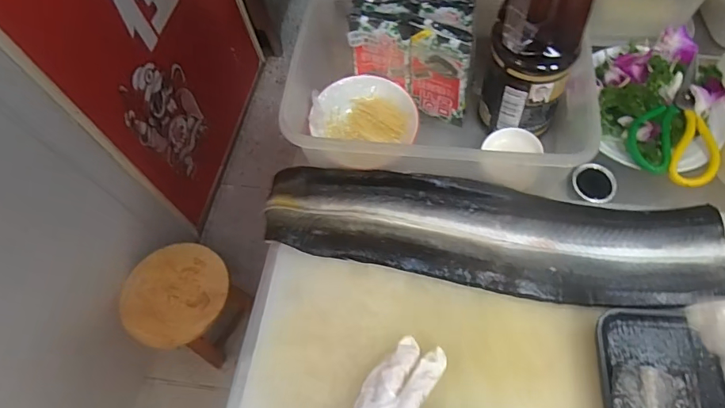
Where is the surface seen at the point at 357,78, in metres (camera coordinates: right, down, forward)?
(-0.003, -0.160, 0.604)

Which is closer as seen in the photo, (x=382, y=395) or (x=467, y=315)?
(x=382, y=395)

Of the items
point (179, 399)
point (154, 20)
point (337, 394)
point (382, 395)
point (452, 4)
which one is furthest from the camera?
point (179, 399)

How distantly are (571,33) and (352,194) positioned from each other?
0.297 metres

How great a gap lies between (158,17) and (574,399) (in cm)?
116.3

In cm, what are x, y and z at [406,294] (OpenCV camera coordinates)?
(5.1, 9.9, 51.1)

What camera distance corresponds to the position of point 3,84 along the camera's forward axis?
2.794 feet

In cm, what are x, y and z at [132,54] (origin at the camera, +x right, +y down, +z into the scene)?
(-48.7, -32.4, 109.2)

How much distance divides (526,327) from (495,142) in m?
0.222

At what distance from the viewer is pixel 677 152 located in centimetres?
50.2

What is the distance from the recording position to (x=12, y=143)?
0.901m

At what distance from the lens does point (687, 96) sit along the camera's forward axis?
54.0 centimetres

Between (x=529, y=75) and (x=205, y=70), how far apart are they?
113.9 centimetres

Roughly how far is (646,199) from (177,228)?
116.7cm

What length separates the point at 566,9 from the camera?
0.432 metres

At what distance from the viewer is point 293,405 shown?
1.552 feet

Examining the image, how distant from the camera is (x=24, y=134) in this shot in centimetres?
91.6

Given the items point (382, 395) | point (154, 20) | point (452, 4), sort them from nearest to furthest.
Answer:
point (382, 395) → point (452, 4) → point (154, 20)

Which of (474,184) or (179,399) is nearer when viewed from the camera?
(474,184)

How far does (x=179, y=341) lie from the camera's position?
45.04 inches

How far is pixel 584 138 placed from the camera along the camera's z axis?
19.90 inches

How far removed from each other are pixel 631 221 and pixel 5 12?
97.2 cm

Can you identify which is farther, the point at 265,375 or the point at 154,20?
the point at 154,20
